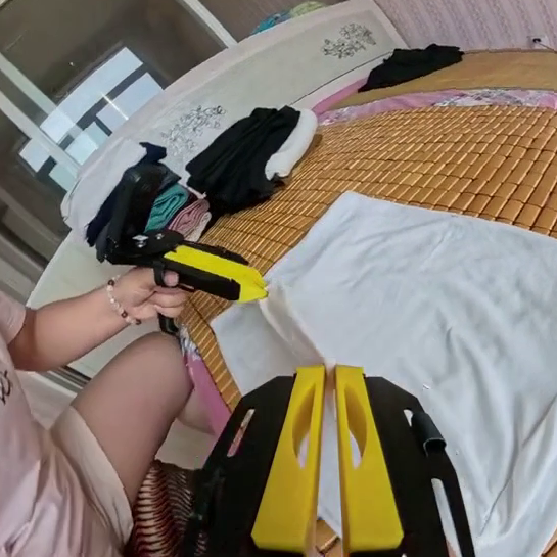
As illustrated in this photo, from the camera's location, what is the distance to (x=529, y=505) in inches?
3.88

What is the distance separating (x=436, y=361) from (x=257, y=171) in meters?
0.667

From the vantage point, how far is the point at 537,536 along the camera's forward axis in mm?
80

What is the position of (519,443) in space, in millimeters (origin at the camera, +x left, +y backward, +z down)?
(-174, -133, 106)

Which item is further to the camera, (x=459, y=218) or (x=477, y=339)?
(x=459, y=218)

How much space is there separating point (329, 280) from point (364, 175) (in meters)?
0.298

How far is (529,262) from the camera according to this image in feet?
0.747

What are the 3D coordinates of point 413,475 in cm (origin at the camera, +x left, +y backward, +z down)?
(-3.4, -5.5, 4.9)

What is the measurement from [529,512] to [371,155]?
68.3cm

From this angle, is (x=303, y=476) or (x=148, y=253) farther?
(x=148, y=253)

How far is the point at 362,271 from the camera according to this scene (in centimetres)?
36.8

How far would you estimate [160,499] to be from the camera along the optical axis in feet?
1.289

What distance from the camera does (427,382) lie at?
214 millimetres

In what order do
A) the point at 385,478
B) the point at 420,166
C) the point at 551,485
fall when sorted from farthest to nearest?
the point at 420,166, the point at 551,485, the point at 385,478

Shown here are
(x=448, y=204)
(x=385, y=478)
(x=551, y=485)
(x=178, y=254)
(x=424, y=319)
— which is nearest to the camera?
(x=385, y=478)

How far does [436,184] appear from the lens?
0.414 m

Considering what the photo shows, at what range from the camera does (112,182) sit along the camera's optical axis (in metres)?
0.776

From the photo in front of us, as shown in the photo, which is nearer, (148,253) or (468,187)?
(148,253)

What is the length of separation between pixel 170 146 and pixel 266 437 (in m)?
1.405

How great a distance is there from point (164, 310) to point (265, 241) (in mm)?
298

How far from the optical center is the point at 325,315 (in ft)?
1.156

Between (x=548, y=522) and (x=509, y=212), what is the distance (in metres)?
0.342

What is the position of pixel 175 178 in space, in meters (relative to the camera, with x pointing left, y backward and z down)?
(0.320, -0.882, -0.321)
